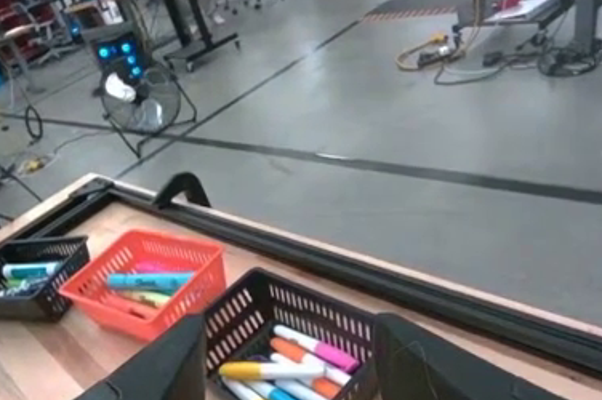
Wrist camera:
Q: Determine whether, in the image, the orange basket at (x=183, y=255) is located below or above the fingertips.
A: above
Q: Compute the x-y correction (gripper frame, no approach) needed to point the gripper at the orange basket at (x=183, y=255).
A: left by 7.1 centimetres, then down by 15.1 centimetres
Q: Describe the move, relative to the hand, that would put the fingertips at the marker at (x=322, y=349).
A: right by 5.4 centimetres, then down by 16.9 centimetres, then forward by 25.8 centimetres
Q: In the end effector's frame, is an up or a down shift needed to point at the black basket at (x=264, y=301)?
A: down
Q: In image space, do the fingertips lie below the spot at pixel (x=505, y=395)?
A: no
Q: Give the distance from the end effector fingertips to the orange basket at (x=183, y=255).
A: around 44.4 centimetres
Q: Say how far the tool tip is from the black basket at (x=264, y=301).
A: around 35.3 centimetres
